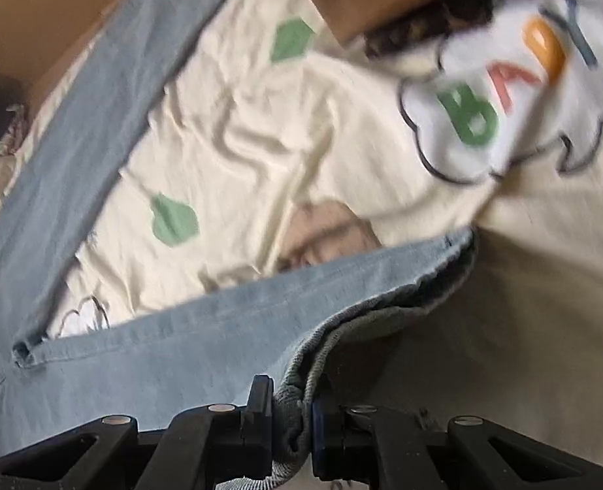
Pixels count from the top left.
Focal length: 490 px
A string stretched from the cream sheet near (x=593, y=319) to the surface at (x=404, y=147) would measure 0.158 metres.
A string stretched from the surface at (x=417, y=354) to the surface at (x=591, y=359) would measure 0.110 metres.
A string stretched from the surface at (x=123, y=142) to the surface at (x=36, y=137) would measure 0.323 metres.
